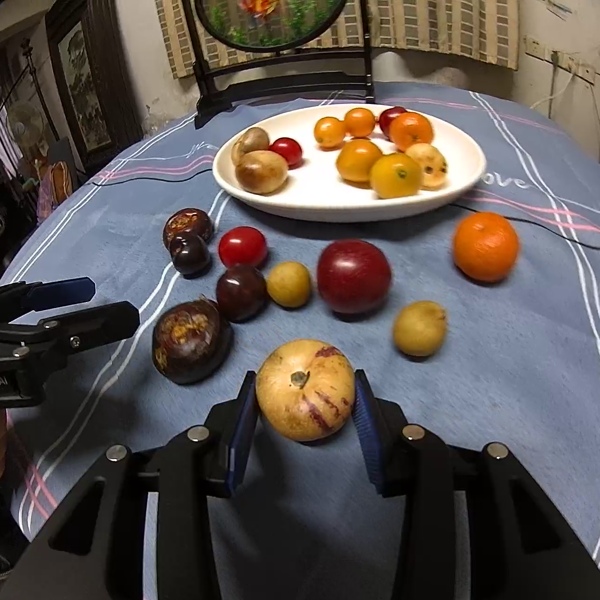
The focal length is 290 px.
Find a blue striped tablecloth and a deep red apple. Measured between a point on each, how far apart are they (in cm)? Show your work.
Blue striped tablecloth: pixel (521, 374), depth: about 11.5 cm
Deep red apple: pixel (353, 275), depth: about 13.0 cm
Gap in the image plane: about 10.2 cm
Depth gap = 13.0 - 11.5 = 1.5 cm
Total distance = sqrt(gap in the image plane^2 + depth gap^2) = sqrt(10.2^2 + 1.5^2) = 10.3 cm
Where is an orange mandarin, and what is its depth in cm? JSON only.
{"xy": [485, 246], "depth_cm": 13.8}
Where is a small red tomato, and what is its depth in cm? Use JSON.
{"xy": [243, 246], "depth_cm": 17.2}
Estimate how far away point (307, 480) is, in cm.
10.4
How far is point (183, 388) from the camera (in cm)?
13.8
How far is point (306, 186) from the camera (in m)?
0.234
